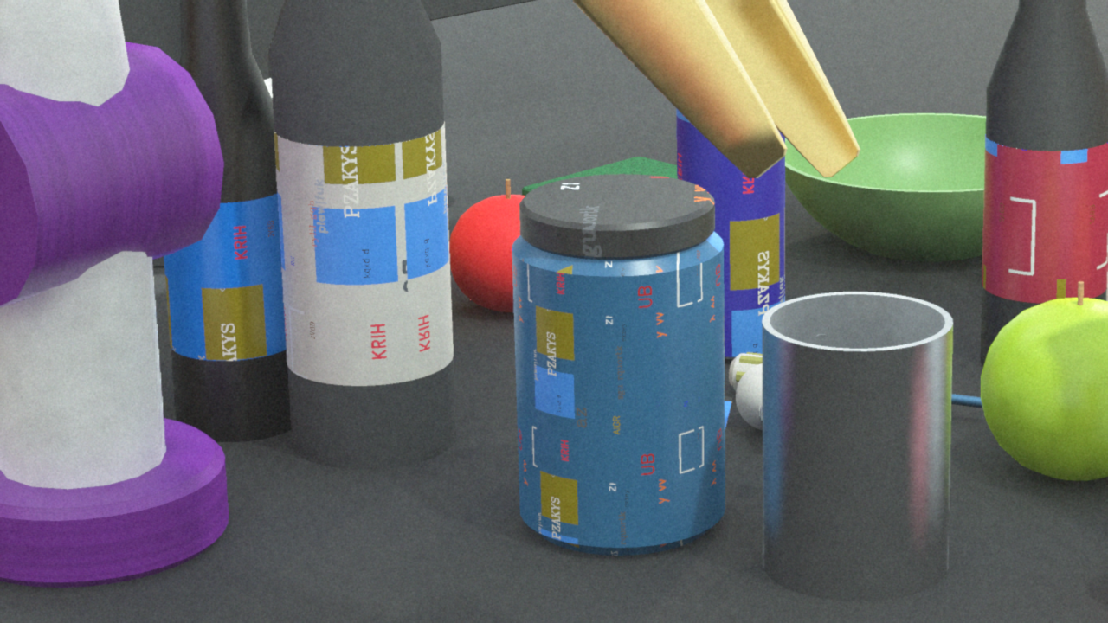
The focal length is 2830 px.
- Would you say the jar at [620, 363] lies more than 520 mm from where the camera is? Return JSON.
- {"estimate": true}
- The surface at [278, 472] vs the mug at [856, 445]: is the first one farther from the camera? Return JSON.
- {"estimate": true}
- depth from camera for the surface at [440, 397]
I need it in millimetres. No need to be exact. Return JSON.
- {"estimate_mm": 1285}
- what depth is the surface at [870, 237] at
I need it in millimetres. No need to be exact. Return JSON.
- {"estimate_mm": 1535}
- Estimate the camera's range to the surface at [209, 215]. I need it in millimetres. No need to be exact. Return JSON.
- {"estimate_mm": 1175}
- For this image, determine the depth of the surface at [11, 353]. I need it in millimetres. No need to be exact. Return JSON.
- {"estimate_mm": 1156}
